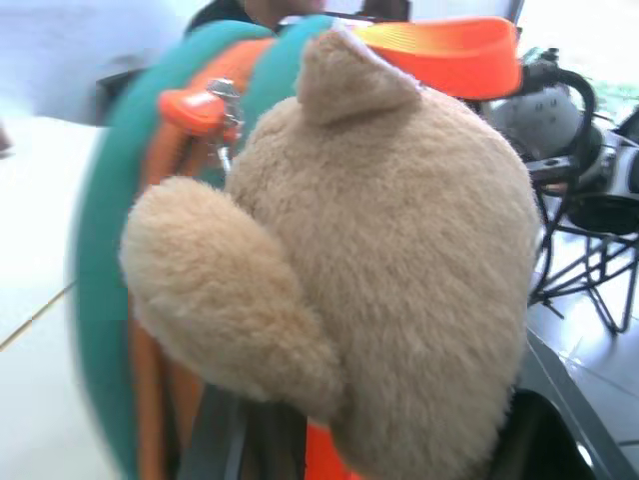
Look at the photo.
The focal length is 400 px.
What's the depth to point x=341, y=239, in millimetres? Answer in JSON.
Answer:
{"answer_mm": 61}
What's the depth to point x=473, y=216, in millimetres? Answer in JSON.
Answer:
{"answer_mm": 60}
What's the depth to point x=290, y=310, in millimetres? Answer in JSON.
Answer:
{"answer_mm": 60}
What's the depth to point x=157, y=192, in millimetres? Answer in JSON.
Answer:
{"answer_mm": 62}
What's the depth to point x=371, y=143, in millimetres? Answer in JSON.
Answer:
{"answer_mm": 65}
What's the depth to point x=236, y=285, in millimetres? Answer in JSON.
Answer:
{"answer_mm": 56}
